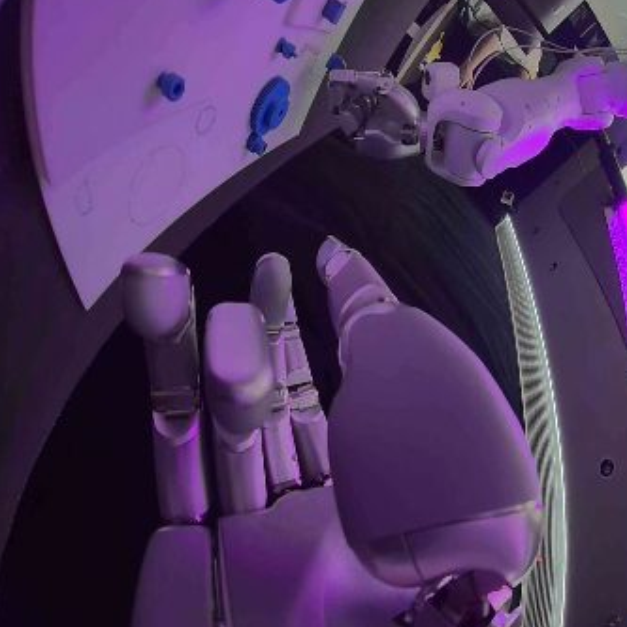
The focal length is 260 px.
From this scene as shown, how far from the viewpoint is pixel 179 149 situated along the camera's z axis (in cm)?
18.7

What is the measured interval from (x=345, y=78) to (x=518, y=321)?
192.1 cm

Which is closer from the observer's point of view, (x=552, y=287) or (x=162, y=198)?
(x=162, y=198)

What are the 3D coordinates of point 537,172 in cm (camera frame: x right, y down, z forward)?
(233.8, -129.1, 189.3)

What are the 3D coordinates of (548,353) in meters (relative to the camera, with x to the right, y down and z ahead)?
(1.459, 0.174, 1.135)

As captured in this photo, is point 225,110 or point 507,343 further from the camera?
point 507,343

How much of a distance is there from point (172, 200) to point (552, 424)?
1653 millimetres

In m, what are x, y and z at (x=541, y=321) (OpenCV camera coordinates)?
(1.570, 0.013, 1.305)

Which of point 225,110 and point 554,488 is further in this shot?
point 554,488

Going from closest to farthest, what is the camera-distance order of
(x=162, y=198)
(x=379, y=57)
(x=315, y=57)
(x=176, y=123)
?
(x=176, y=123) < (x=162, y=198) < (x=315, y=57) < (x=379, y=57)

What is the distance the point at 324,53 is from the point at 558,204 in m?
2.649

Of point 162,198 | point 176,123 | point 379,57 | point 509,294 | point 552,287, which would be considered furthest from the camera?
point 509,294

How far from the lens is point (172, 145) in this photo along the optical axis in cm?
17.5

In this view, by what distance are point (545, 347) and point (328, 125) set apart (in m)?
1.660

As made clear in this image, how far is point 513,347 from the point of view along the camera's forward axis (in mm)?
1398

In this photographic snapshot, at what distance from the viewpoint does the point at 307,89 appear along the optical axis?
0.328 m

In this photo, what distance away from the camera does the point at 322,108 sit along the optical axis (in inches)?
17.33

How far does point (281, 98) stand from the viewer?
25.5cm

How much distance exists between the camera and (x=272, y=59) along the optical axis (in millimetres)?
211

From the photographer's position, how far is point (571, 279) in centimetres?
118.0

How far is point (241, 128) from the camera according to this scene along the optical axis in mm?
254

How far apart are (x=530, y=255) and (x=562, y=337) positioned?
90.3 cm
